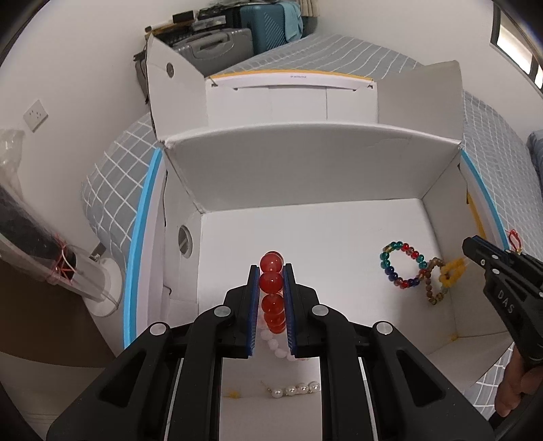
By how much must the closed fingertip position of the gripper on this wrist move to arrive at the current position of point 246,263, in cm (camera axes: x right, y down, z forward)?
(-2.6, 1.0, 9.8)

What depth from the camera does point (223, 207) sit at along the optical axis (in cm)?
25.4

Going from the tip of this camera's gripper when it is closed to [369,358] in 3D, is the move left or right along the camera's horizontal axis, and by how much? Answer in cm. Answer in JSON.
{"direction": "right", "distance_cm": 3.6}

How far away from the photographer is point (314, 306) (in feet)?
0.250

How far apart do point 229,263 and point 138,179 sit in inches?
8.81

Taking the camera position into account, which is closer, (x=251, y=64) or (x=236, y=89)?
(x=236, y=89)

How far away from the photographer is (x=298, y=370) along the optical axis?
17.3cm

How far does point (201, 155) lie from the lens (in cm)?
17.4

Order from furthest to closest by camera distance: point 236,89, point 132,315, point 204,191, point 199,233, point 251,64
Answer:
point 251,64
point 236,89
point 199,233
point 204,191
point 132,315

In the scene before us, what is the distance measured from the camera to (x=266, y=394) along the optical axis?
161mm

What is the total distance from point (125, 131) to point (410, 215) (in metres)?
0.605

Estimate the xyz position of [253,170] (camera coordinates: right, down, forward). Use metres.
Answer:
(-0.017, -0.052, 0.201)

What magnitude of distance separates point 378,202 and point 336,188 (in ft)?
0.255

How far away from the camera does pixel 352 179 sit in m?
0.222

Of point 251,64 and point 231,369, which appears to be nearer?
point 231,369

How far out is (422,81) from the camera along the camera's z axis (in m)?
0.200

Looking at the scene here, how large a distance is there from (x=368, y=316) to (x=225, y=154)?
8.74 inches

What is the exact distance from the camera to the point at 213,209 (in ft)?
0.836

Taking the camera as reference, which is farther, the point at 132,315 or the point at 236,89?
the point at 236,89

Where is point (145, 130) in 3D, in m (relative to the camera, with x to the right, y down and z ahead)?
(-0.272, -0.201, 0.362)

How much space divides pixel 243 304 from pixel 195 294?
5.96 inches

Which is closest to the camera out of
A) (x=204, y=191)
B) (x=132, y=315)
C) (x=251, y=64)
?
(x=132, y=315)

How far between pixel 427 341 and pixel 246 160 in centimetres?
29.7

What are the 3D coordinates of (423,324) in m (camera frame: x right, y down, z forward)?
(0.188, 0.125, 0.181)

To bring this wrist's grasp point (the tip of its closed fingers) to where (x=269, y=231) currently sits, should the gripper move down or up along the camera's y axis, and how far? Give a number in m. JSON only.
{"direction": "up", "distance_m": 0.025}

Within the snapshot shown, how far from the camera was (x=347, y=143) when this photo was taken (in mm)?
176

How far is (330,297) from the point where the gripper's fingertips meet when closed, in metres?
0.110
